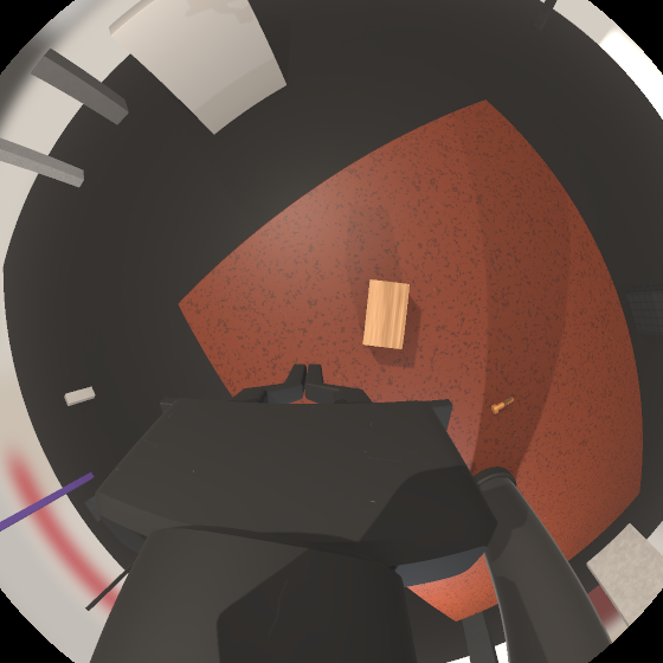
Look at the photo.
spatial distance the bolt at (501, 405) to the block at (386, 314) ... 197mm
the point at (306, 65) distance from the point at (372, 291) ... 1668mm
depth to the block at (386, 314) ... 257mm
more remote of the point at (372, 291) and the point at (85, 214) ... the point at (85, 214)
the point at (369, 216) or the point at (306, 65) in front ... the point at (369, 216)
